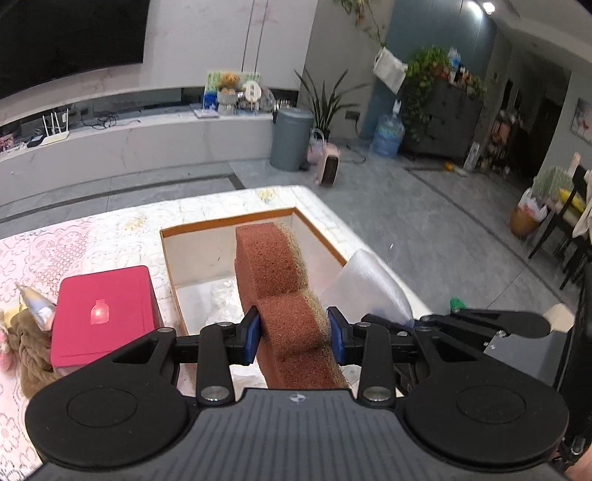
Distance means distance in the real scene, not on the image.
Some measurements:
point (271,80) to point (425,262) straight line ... 1.6 m
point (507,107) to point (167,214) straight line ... 5.2 m
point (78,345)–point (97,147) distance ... 1.6 m
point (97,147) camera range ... 1.2 m
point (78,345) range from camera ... 0.2 m
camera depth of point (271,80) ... 1.7 m
